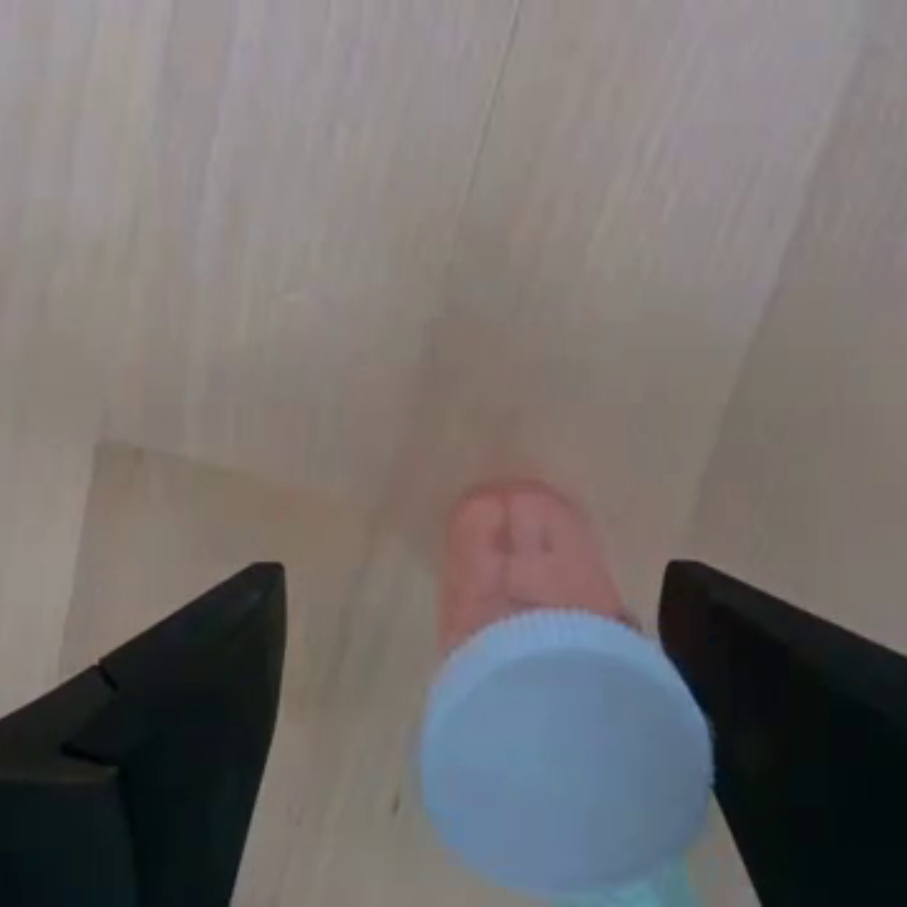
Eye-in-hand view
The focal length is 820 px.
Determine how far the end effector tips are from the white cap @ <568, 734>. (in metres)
Close to 0.042 metres.
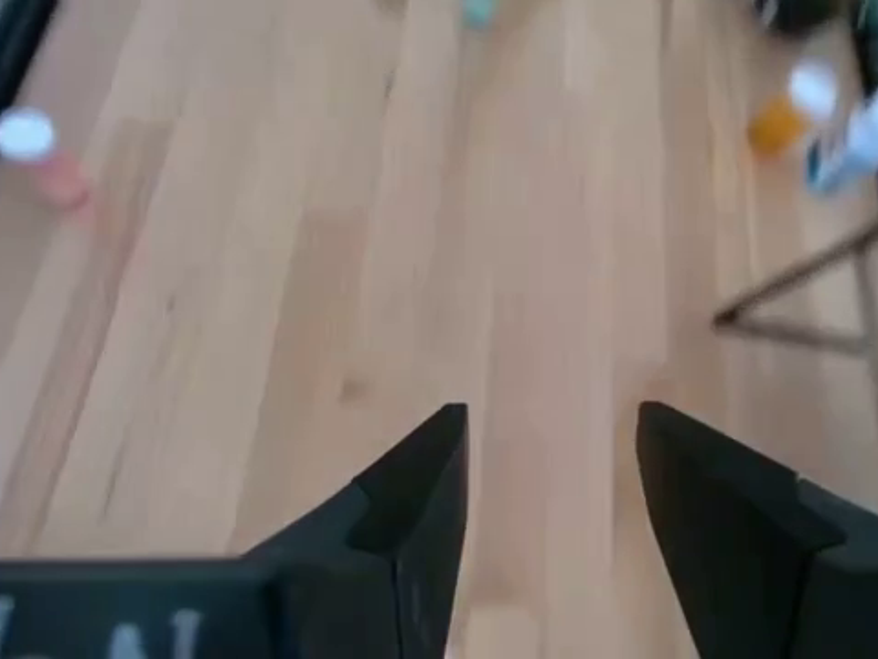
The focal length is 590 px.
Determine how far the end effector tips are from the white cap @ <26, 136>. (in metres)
Close to 0.361 metres.
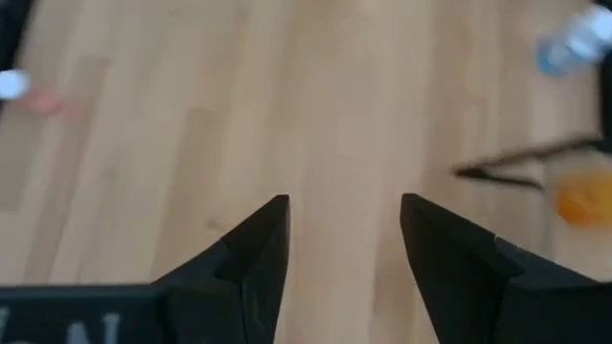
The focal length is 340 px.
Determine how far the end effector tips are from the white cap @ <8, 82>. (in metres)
Close to 0.368 metres.
